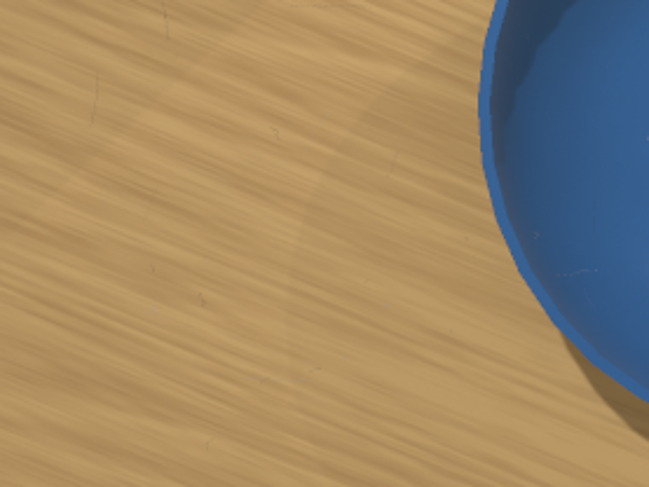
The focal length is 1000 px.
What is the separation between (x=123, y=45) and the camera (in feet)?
1.016

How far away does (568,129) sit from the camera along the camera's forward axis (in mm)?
274

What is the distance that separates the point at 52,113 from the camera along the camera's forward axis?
12.38 inches

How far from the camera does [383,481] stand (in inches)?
11.87

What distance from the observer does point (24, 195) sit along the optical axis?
0.317 m
